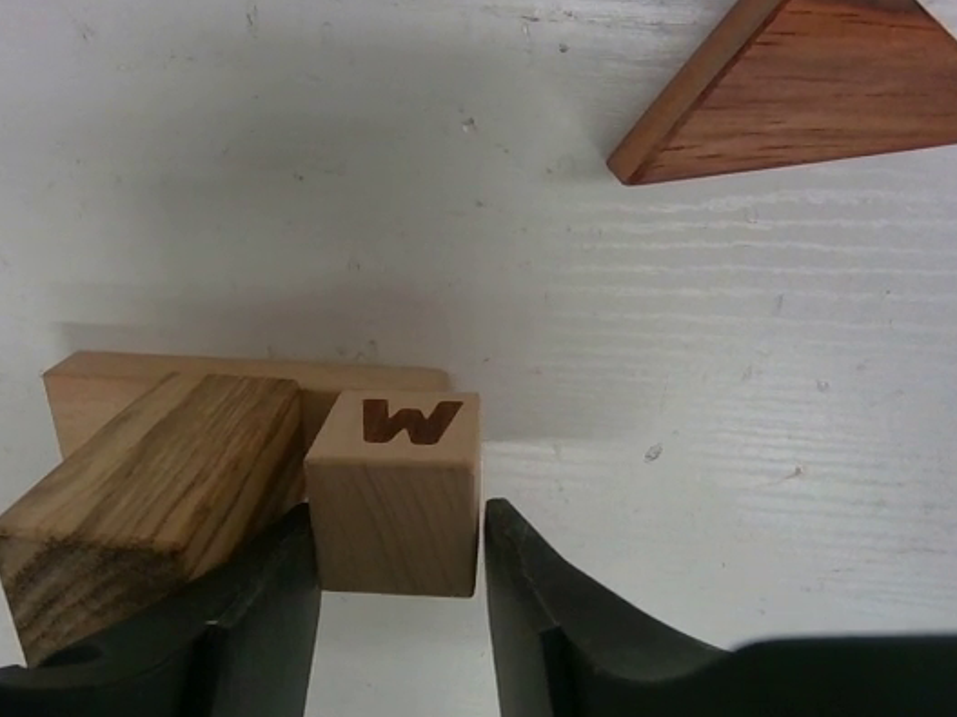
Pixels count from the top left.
To pick up the tan cube, how wide is it across? Measure in m.
Answer:
Just about 0.030 m.
Work out how far the plank located at (147, 507) is from the camera's viewpoint. Measure in m.
Answer:
Looks like 0.104 m.
Could you work out the distance between the tan cube located at (394, 458) and the plank located at (147, 507)? Measure in m.
Answer:
Straight line: 0.041 m.
